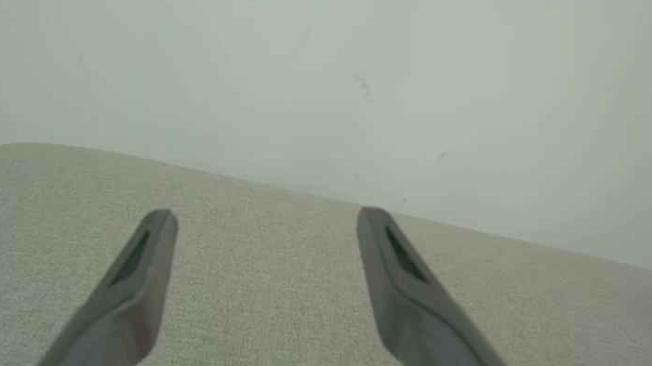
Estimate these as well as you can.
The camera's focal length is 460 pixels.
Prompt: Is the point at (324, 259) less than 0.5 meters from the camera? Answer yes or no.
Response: Yes

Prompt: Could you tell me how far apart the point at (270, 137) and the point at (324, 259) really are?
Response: approx 0.397 meters

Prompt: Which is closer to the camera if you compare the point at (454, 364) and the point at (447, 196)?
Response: I'd say the point at (454, 364).

